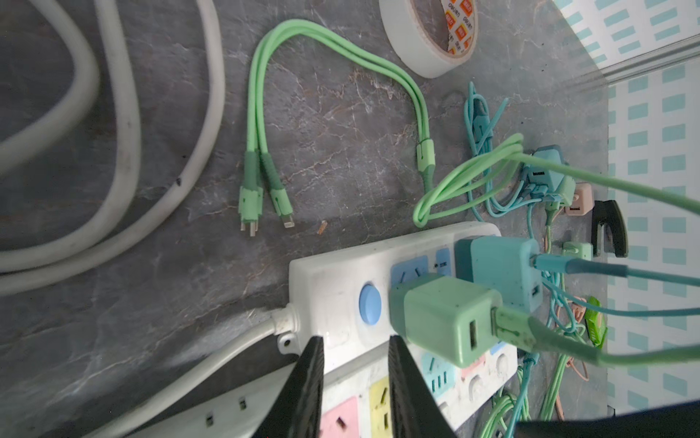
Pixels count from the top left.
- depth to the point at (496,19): 10.7 inches.
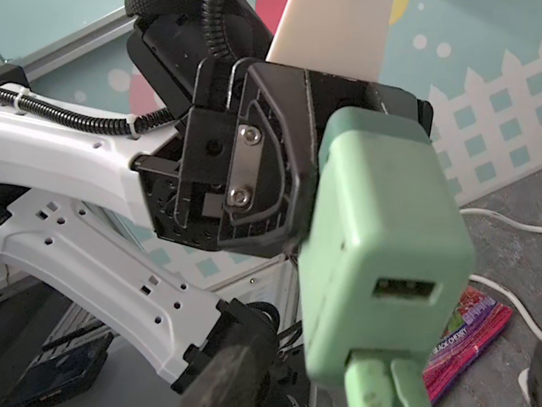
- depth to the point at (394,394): 3.7 inches.
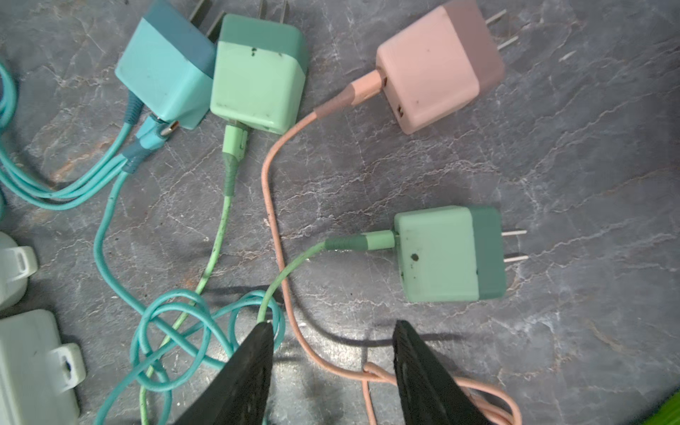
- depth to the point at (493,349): 5.4 inches.
